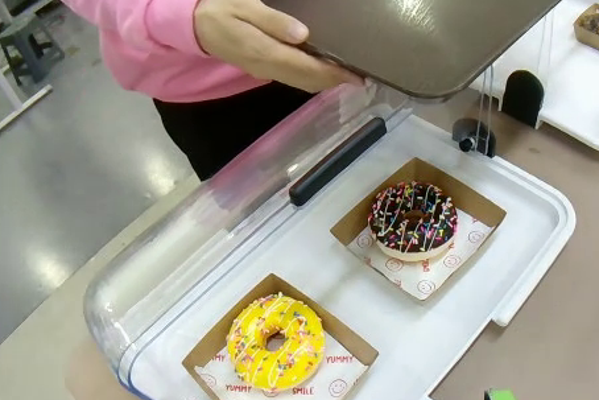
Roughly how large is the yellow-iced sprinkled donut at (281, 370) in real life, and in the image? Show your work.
Physical size ≈ 9.2 cm
Opposite edges: (242, 378), (311, 309)
Size in the image = √((311 - 242)² + (378 - 309)²) = 98 px
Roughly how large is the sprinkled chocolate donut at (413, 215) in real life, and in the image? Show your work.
Physical size ≈ 9.2 cm
Opposite edges: (369, 213), (456, 229)
Size in the image = √((456 - 369)² + (229 - 213)²) = 88 px
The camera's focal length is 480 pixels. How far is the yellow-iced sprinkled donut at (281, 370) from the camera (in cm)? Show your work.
Depth = focal length × physical size / size in the image = 480 × 9.2 / 98 = 45.1 cm
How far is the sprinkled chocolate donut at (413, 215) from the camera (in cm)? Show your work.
Depth = focal length × physical size / size in the image = 480 × 9.2 / 88 = 50.2 cm
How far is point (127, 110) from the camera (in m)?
2.218
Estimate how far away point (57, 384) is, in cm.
141.1
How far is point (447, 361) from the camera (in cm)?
43.2
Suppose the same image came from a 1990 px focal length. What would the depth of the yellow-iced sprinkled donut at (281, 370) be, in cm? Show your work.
Depth = focal length × physical size / size in the image = 1990 × 9.2 / 98 = 186.8 cm
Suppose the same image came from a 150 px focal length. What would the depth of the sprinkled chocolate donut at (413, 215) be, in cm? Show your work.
Depth = focal length × physical size / size in the image = 150 × 9.2 / 88 = 15.7 cm
